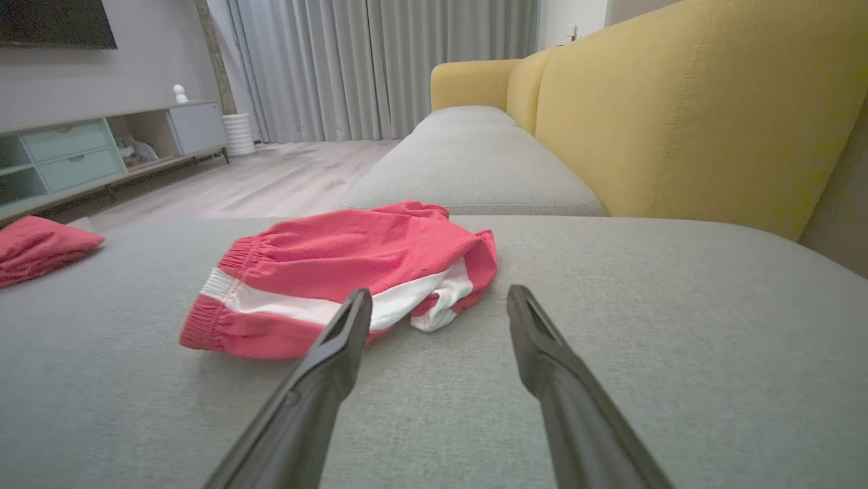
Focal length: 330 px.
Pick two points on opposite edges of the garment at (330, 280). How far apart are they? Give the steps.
Physical size: about 21.4 cm
Edges: (192, 308), (494, 249)
Size in the image = sqrt((494 - 192)^2 + (308 - 249)^2) = 308 px
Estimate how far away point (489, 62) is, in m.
2.617
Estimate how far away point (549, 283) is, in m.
0.299
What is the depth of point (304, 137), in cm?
379.5
